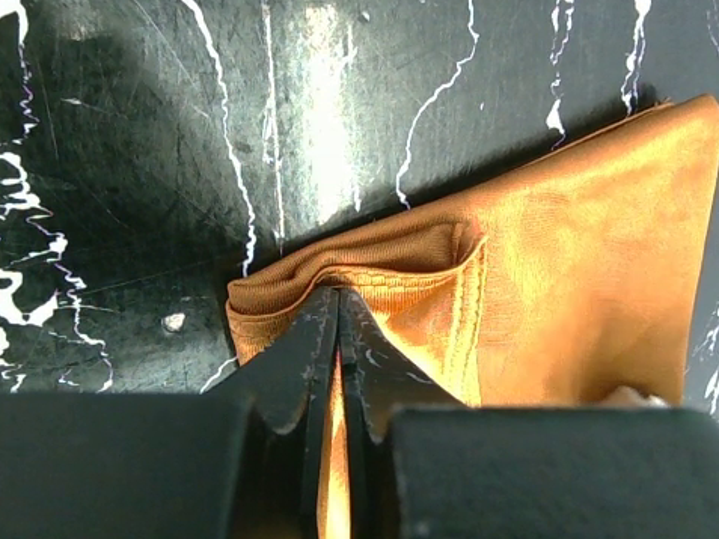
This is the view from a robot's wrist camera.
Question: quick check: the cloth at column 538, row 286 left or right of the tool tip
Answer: right

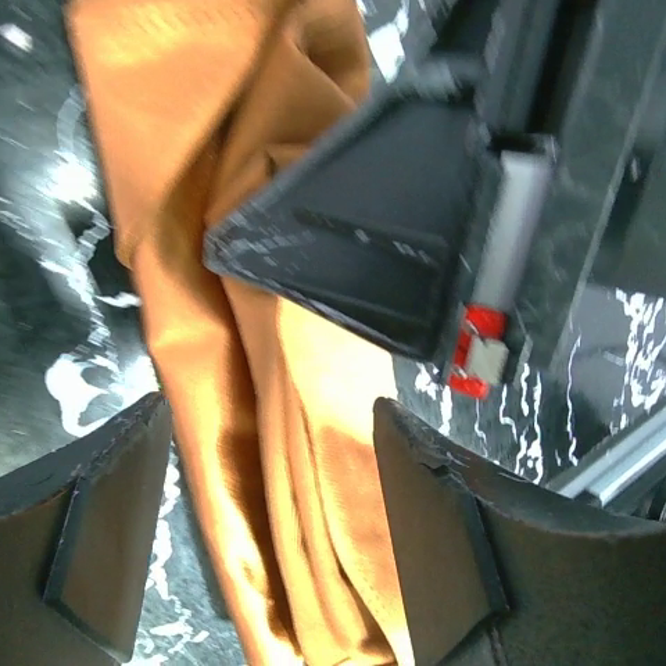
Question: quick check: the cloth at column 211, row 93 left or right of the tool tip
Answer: left

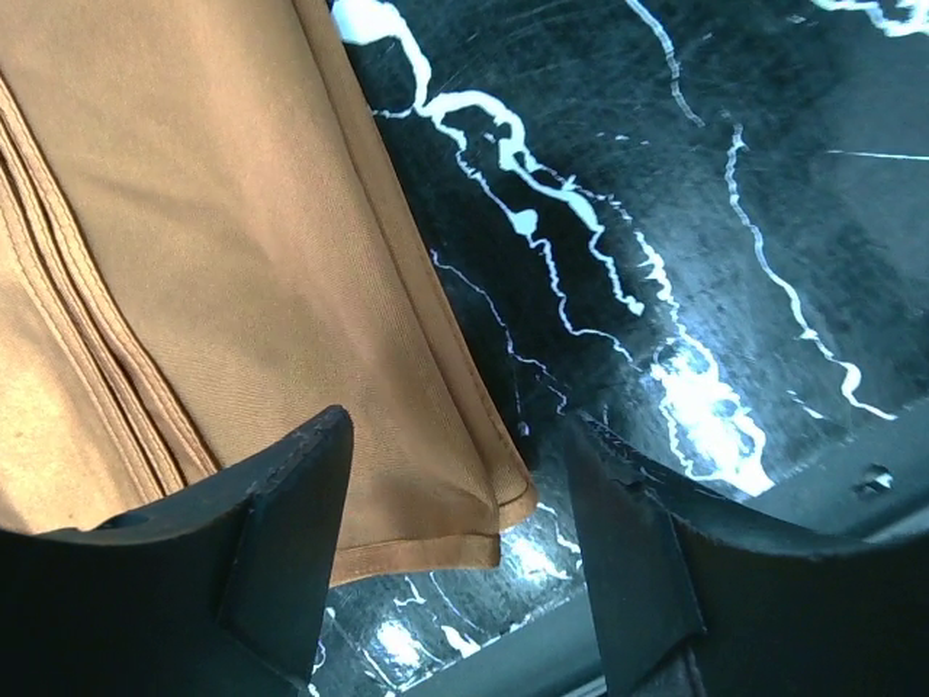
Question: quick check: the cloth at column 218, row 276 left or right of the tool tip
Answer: left

